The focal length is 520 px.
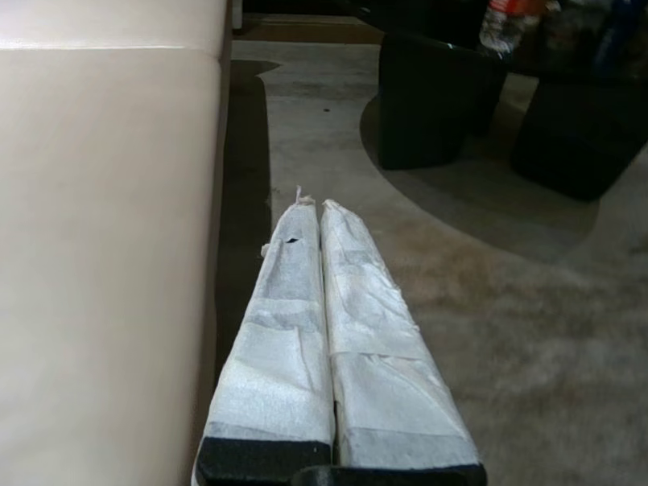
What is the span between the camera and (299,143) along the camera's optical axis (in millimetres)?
1441

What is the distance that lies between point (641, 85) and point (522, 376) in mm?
518

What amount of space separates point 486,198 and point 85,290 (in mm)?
1094

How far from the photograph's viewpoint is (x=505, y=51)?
938 millimetres

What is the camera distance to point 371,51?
200.5 cm

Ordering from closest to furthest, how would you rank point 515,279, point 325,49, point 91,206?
1. point 91,206
2. point 515,279
3. point 325,49

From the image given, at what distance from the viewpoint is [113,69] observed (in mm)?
740

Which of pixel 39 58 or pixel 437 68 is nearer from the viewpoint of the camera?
pixel 39 58

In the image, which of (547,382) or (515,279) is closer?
(547,382)

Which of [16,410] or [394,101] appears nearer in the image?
[16,410]

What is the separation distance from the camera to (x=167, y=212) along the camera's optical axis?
493 millimetres

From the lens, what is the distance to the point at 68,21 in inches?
34.89

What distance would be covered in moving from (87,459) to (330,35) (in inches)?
80.78

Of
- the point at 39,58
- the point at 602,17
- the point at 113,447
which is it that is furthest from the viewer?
the point at 602,17

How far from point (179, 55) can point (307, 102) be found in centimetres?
85.4

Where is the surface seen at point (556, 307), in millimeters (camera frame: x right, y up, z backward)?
(444, -125, -1060)

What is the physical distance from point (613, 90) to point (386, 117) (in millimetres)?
484

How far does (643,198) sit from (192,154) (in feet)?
4.03

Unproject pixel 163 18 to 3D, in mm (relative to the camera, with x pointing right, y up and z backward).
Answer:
(-300, 419, -943)

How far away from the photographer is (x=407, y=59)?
1.19 meters

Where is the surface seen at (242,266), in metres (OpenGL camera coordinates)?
(-0.170, -0.048, -1.060)

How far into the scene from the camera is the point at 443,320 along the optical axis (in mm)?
1004

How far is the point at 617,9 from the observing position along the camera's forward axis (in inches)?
45.85
